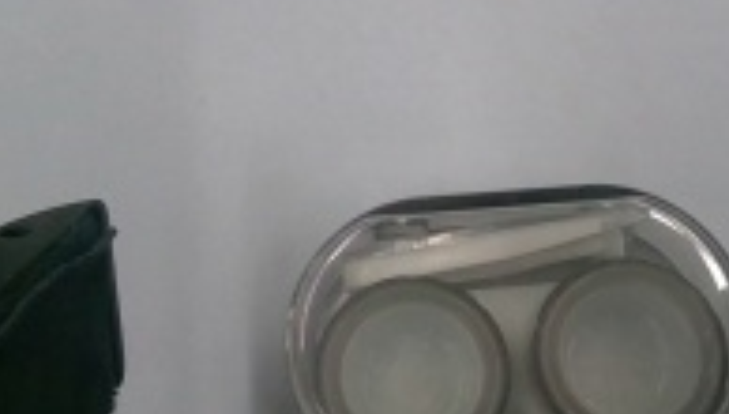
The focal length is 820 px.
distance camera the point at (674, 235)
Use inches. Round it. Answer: 5
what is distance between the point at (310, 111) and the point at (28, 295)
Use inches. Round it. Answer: 3
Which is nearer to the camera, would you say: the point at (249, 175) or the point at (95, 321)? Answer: point at (95, 321)
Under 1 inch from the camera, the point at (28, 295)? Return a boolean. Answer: False
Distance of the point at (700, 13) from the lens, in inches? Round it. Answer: 6
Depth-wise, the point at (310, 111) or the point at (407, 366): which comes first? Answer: point at (407, 366)
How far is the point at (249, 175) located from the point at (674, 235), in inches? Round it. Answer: 3
